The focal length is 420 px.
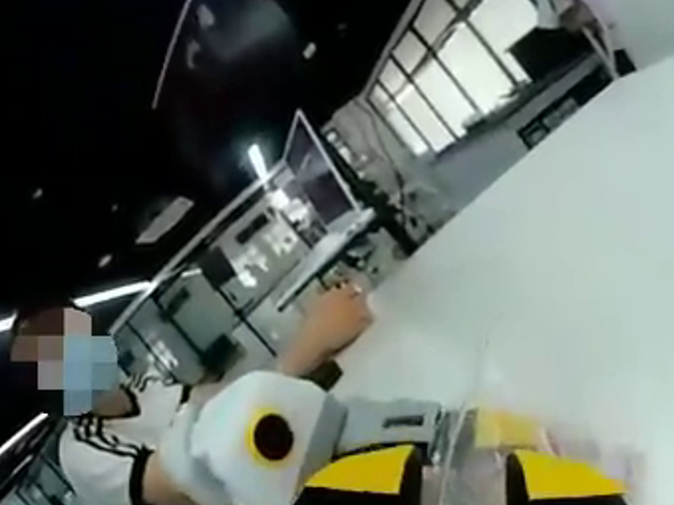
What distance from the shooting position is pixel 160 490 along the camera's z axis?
479mm

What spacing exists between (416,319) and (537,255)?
0.189m

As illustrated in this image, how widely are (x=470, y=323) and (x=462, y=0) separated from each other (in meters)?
4.158

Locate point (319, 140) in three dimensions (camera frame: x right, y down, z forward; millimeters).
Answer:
(-40, -214, 794)

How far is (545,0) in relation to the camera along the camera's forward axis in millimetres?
2024

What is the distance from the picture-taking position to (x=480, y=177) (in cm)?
284.5

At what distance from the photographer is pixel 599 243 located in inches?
13.52

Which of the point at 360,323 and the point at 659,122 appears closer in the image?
the point at 659,122

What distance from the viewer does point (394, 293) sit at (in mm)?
745

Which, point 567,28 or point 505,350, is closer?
point 505,350

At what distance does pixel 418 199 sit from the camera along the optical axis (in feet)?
12.639

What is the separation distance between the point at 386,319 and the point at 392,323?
40 millimetres

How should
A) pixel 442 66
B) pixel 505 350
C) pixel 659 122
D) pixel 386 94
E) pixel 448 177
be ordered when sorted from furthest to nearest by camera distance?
pixel 386 94, pixel 442 66, pixel 448 177, pixel 659 122, pixel 505 350

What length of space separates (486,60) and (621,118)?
3747mm

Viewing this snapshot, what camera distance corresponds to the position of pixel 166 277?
553.9cm

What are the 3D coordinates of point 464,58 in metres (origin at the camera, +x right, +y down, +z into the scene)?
(1.266, -2.105, 4.041)

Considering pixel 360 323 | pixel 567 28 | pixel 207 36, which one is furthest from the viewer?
pixel 567 28

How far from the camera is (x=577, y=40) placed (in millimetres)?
2357

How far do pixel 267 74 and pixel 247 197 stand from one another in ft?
16.161

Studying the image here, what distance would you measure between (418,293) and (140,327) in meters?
5.827

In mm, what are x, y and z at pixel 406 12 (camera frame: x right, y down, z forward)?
(628, -2684, 4138)

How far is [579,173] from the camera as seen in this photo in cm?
54.4

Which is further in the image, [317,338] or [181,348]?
[181,348]
